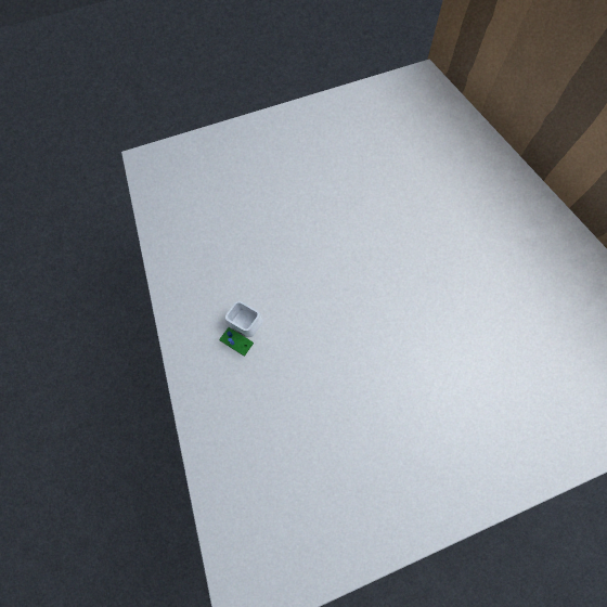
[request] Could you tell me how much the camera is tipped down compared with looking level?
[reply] 65°.
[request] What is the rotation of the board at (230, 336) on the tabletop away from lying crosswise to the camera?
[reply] 32°.
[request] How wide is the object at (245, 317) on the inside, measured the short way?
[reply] 5 cm.
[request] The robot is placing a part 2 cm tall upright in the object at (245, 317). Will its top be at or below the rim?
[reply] Yes.
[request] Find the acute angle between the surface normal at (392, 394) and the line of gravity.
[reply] 0°.
